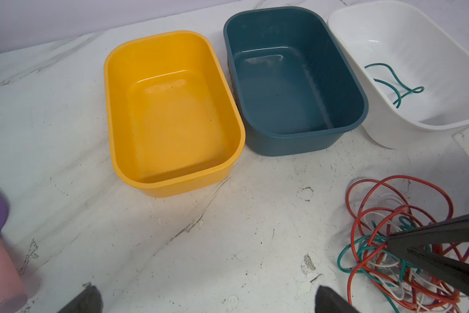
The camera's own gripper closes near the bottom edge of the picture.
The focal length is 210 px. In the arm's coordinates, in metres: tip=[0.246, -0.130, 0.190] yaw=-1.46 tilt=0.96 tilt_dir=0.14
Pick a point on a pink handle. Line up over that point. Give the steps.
Pink handle: at (9, 296)
Where the gripper would land: (214, 301)
Offset right in the image ≈ -0.211 m
Offset up in the image ≈ 0.006 m
Image right, in the arm's axes = (cos(yaw), sin(yaw)) = (cos(-1.46), sin(-1.46)) = (0.111, -0.994)
Image up, in the arm's axes = (-sin(yaw), cos(yaw)) = (0.994, 0.111)
Move = offset right × image right + offset up × image up = -0.211 × (0.111, -0.994) + 0.006 × (0.994, 0.111) = (-0.017, 0.210) m
Goal = tip + move = (0.246, -0.130) + (-0.017, 0.210) = (0.229, 0.080) m
Length of the move = √((-0.017)² + 0.210²) = 0.211 m
Already lined up (within 0.02 m)? 0.211 ≥ 0.02, so no
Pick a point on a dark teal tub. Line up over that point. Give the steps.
Dark teal tub: at (301, 102)
Where the gripper would land: (214, 301)
Offset right in the image ≈ 0.151 m
Offset up in the image ≈ 0.273 m
Image right, in the arm's axes = (cos(yaw), sin(yaw)) = (cos(-1.46), sin(-1.46)) = (0.111, -0.994)
Image up, in the arm's axes = (-sin(yaw), cos(yaw)) = (0.994, 0.111)
Move = offset right × image right + offset up × image up = 0.151 × (0.111, -0.994) + 0.273 × (0.994, 0.111) = (0.288, -0.120) m
Goal = tip + move = (0.246, -0.130) + (0.288, -0.120) = (0.534, -0.250) m
Length of the move = √(0.288² + (-0.120)²) = 0.312 m
Already lined up (within 0.02 m)? 0.312 ≥ 0.02, so no
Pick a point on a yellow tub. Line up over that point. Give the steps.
Yellow tub: at (176, 132)
Where the gripper would land: (214, 301)
Offset right in the image ≈ -0.055 m
Offset up in the image ≈ 0.220 m
Image right, in the arm's axes = (cos(yaw), sin(yaw)) = (cos(-1.46), sin(-1.46)) = (0.111, -0.994)
Image up, in the arm's axes = (-sin(yaw), cos(yaw)) = (0.994, 0.111)
Move = offset right × image right + offset up × image up = -0.055 × (0.111, -0.994) + 0.220 × (0.994, 0.111) = (0.213, 0.079) m
Goal = tip + move = (0.246, -0.130) + (0.213, 0.079) = (0.459, -0.051) m
Length of the move = √(0.213² + 0.079²) = 0.227 m
Already lined up (within 0.02 m)? 0.227 ≥ 0.02, so no
